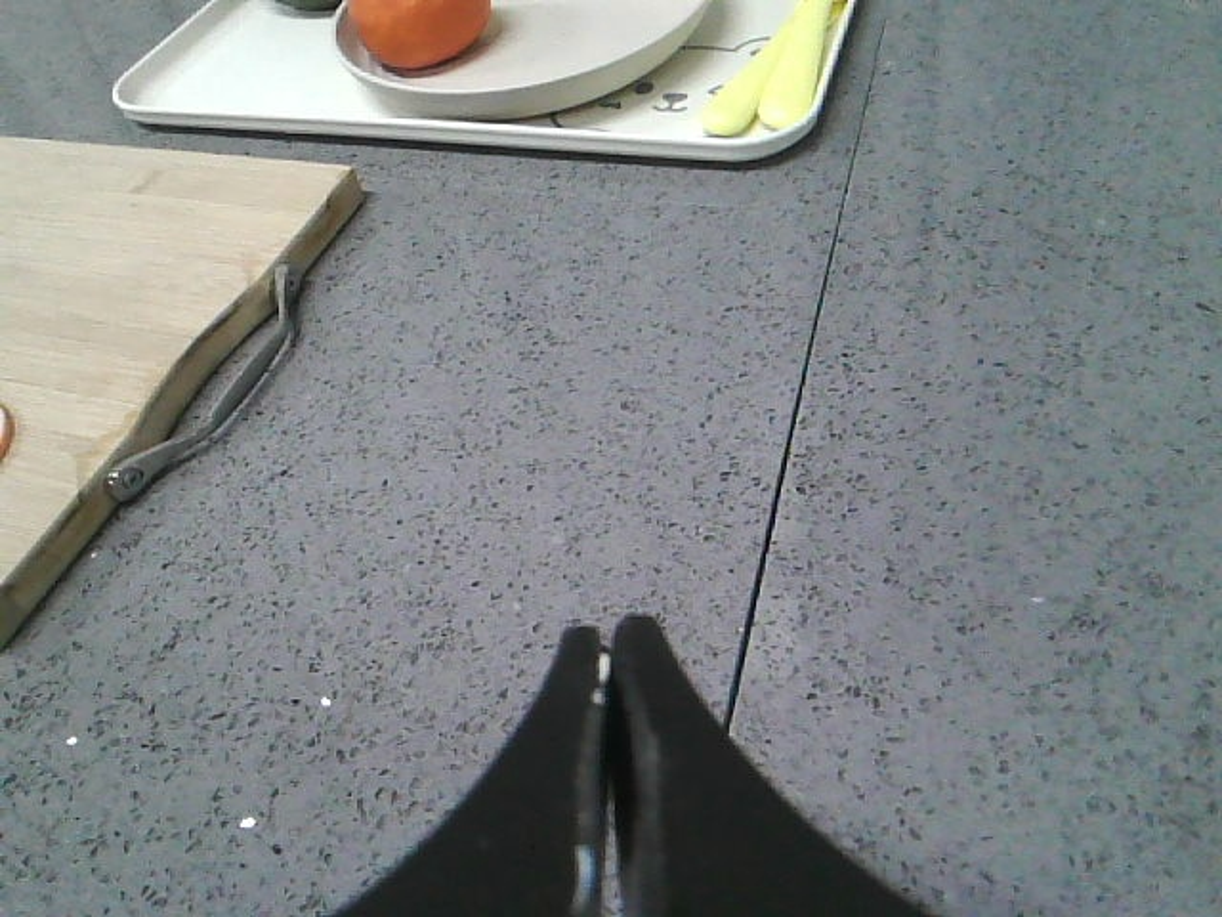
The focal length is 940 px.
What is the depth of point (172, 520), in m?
0.317
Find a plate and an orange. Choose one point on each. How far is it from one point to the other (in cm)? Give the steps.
Plate: at (548, 56), depth ≈ 49.1 cm
Orange: at (405, 33), depth ≈ 46.3 cm
Difference in the image plane ≈ 6.8 cm
Depth difference = 49.1 − 46.3 = 2.8 cm
Distance = √(difference in the image plane² + depth difference²) = √(6.8² + 2.8²) = 7.4 cm
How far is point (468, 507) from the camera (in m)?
0.304
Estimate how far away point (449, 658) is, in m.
0.269
